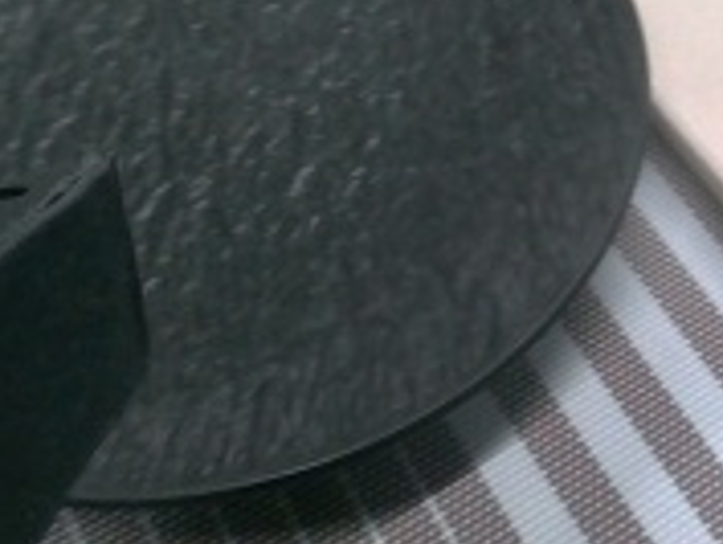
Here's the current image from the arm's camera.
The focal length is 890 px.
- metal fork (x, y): No metal fork in view.
- far object the round black textured plate near (x=181, y=120) vs the spot at pixel (x=696, y=537): round black textured plate near (x=181, y=120)
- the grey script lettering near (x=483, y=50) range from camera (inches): Not in frame.
